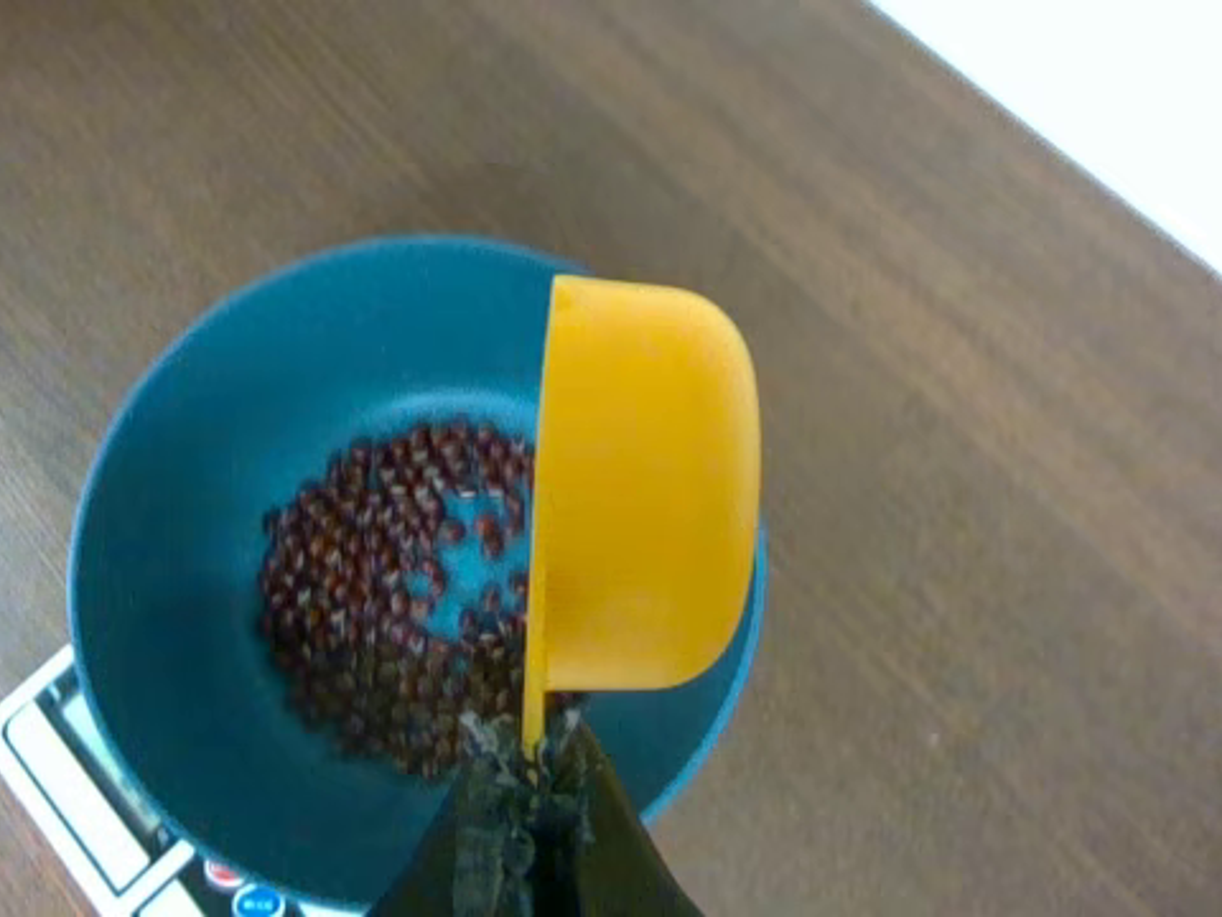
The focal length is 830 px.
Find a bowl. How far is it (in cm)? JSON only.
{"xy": [383, 334], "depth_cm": 25.3}
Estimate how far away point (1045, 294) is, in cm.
35.2
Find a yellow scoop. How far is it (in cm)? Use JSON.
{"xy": [647, 403], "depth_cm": 10.6}
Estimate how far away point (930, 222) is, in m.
0.36
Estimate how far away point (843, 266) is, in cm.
35.2
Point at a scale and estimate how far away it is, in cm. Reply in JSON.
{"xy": [143, 877], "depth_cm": 25.1}
